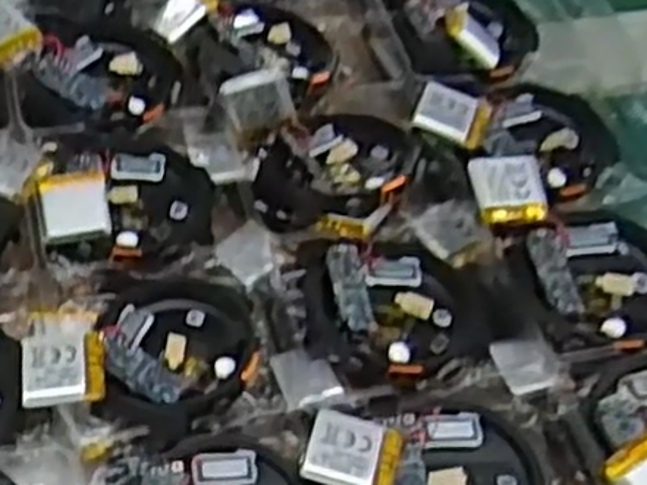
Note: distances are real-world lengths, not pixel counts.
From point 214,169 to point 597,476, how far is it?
0.506 ft

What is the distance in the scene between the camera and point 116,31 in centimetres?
37.0

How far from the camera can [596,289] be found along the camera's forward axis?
0.330 metres

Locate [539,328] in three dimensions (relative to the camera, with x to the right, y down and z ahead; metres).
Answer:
(0.062, 0.028, 0.319)

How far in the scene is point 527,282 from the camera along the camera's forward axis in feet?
1.065

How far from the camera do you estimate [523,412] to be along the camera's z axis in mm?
307

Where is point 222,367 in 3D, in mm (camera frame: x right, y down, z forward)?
(-29, 36, 282)

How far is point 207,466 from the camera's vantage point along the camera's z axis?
266mm

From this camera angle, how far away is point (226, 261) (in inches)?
12.86

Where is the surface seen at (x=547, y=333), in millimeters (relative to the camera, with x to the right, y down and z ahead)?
(65, 29, 319)

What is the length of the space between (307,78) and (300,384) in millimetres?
118

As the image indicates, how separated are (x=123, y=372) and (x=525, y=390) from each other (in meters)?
0.122

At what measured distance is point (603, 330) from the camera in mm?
323

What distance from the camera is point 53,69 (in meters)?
0.345

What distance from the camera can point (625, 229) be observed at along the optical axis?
0.347m
